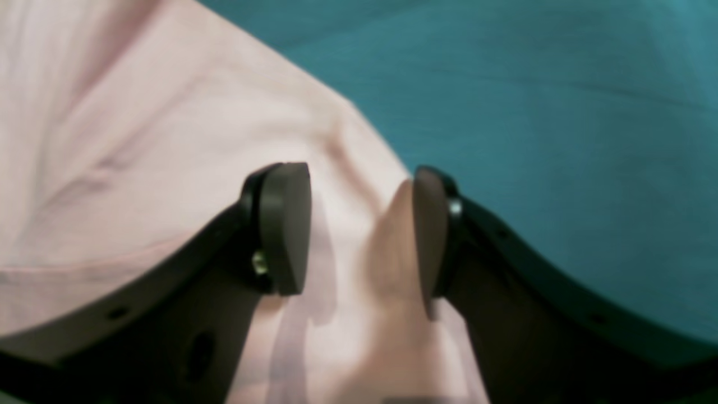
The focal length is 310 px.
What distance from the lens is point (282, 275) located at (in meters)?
0.090

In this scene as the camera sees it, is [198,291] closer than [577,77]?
Yes

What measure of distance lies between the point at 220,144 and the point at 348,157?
60mm

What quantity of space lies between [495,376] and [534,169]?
8.2 cm

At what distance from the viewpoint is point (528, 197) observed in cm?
12.1

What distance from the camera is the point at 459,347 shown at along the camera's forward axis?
0.119 metres

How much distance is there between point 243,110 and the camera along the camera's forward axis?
0.454 ft

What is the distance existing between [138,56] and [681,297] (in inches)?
9.89

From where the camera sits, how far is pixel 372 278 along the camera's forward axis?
12.5cm

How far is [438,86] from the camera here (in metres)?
0.128

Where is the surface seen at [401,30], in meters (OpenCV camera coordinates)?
(0.018, -0.074, 0.132)

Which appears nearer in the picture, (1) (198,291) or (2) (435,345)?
(1) (198,291)

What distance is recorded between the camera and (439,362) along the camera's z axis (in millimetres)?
119

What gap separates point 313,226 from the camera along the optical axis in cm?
12.9

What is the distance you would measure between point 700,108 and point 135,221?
0.783 feet

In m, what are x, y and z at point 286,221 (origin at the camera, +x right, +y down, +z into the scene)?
(-0.020, 0.005, 0.085)

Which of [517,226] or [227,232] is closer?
[227,232]

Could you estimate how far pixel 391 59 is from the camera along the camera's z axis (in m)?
0.132

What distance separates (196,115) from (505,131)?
0.135m

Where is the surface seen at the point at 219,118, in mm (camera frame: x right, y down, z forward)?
(-64, -38, 139)

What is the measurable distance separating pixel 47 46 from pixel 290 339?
0.614 feet
